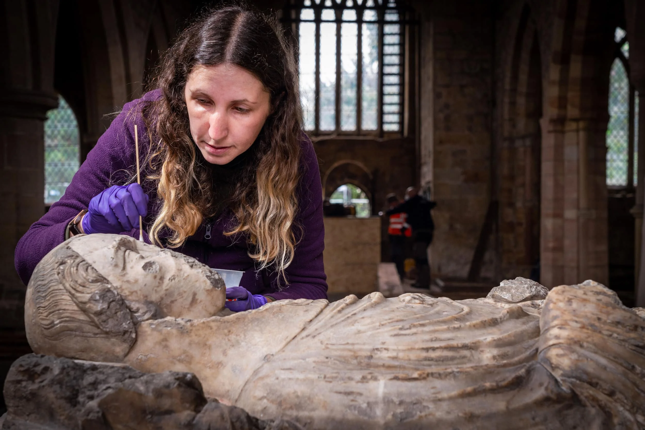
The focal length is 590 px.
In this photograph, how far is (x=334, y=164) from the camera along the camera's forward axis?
56.5 ft

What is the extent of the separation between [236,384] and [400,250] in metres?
10.2

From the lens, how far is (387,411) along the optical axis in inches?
52.6

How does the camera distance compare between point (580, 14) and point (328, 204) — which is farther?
point (328, 204)

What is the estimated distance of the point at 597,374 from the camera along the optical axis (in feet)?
4.74

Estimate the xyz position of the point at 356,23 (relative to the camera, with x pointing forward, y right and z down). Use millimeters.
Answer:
(18297, 1037, -5890)

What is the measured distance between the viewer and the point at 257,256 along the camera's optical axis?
2078 millimetres

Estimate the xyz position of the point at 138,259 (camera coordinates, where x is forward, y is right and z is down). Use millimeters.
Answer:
(1610, -498, 120)

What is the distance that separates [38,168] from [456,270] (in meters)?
8.92

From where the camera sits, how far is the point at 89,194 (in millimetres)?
2018

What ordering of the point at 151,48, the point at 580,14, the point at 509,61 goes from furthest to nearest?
the point at 509,61 > the point at 151,48 > the point at 580,14

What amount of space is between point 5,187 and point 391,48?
1431 centimetres

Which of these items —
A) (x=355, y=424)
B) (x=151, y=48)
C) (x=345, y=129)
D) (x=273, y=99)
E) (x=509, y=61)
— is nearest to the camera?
(x=355, y=424)

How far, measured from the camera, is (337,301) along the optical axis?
181 cm

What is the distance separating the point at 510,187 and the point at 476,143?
1.40 metres

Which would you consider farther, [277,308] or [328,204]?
[328,204]

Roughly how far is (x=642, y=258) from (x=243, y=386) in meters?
4.10

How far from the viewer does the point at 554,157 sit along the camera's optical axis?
330 inches

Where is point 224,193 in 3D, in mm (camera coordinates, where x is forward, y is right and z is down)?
(2133, -353, -79)

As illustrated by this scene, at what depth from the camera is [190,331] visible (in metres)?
1.56

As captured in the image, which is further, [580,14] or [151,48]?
[151,48]

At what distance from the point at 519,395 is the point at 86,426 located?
99 cm

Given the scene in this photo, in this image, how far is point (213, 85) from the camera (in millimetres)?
1844
